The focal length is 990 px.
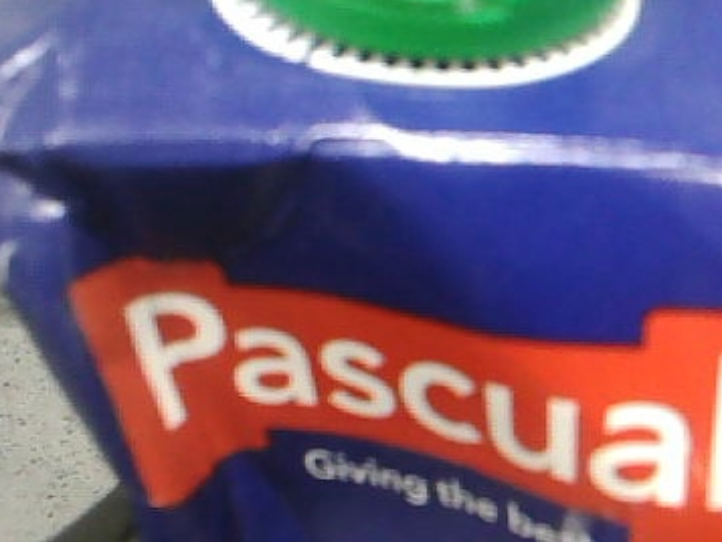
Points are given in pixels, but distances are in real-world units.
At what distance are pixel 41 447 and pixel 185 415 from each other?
28.7 cm

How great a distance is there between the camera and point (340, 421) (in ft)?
0.22

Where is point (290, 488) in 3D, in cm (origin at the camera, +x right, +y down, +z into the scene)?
(-0.5, 1.5, 7.1)

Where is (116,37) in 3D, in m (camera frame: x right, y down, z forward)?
(-0.014, -0.014, 0.062)

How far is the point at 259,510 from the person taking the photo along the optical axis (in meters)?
0.07

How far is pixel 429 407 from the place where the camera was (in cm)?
6.3

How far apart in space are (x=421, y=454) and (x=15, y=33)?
3.7 cm

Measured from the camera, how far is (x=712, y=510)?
6.2cm

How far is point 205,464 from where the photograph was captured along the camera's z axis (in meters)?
0.07

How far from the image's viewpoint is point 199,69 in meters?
0.06

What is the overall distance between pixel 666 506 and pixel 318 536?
0.084 feet

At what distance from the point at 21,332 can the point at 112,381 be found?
34.8cm

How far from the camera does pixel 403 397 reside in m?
0.06

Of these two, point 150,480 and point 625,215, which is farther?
point 150,480

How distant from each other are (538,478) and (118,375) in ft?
0.09

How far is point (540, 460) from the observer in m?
0.06

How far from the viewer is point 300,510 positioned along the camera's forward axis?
0.238 feet

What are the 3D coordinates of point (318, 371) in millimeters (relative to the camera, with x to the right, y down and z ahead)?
(-3, 6, 64)
